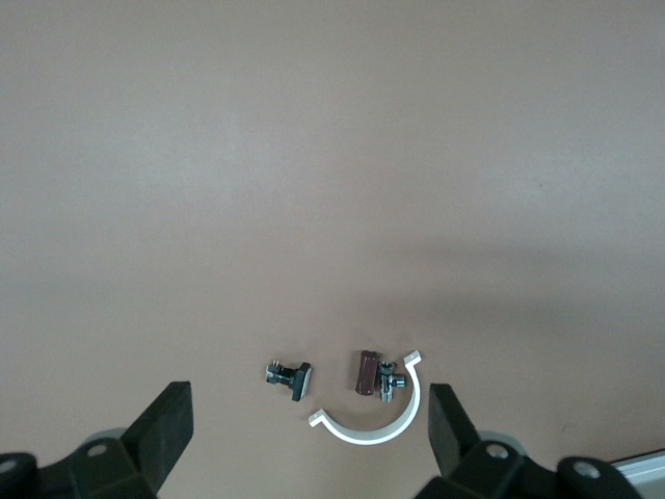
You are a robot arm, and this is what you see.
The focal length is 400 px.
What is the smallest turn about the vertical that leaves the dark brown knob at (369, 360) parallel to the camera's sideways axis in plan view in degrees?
81

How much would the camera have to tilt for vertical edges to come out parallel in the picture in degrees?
83

